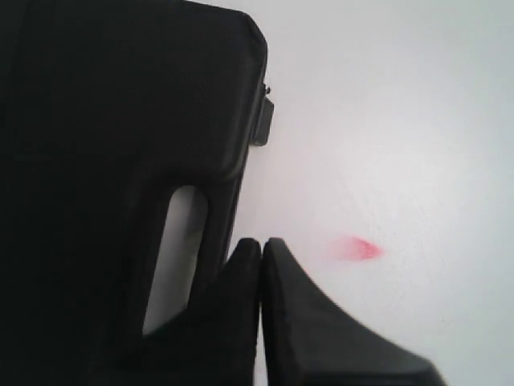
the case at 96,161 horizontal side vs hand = left
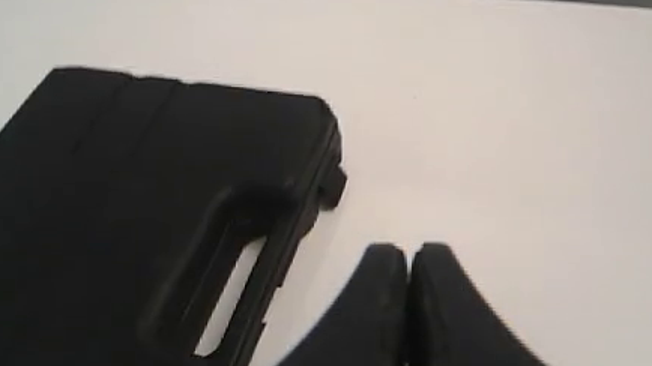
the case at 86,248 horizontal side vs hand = left
